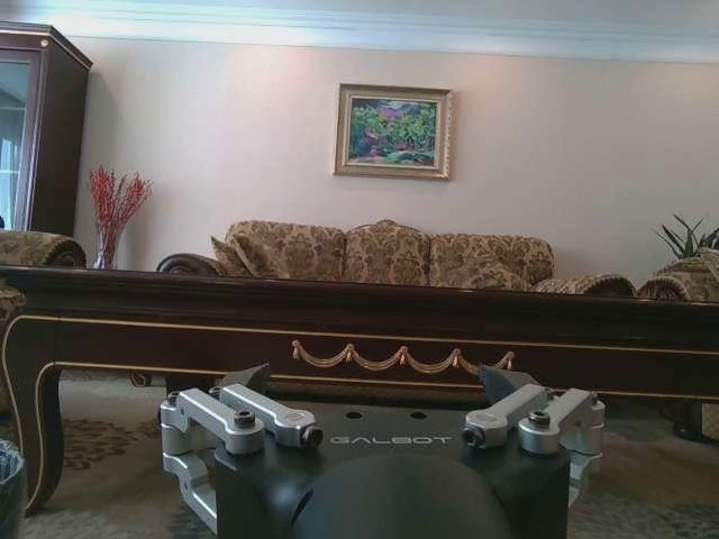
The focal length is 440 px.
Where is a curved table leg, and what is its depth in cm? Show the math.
Pixel: (30, 375)
Opposite edges: (28, 315), (37, 508)
Size in pixels = √((37 - 28)² + (508 - 315)²) = 193 px
Actual size ≈ 39.7 cm
Depth = focal length × actual size / size in pixels = 440 × 39.7 / 193 = 90.5 cm
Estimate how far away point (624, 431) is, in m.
1.77
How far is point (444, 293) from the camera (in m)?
0.87
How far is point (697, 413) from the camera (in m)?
1.67
